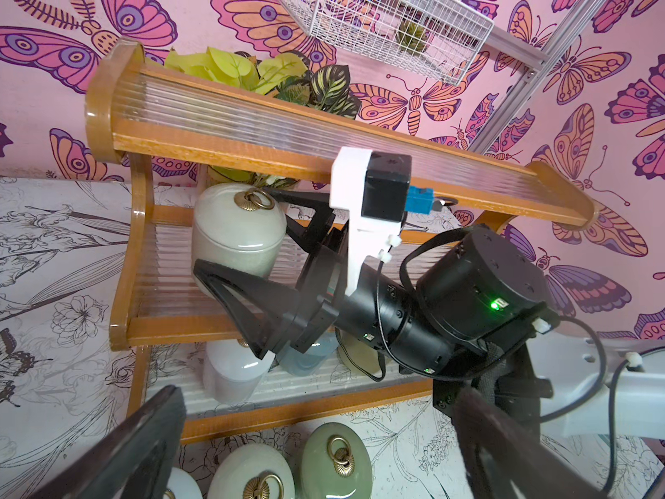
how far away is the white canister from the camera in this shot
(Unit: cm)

Approximately 27.9 centimetres.

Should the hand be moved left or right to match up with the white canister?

Left.

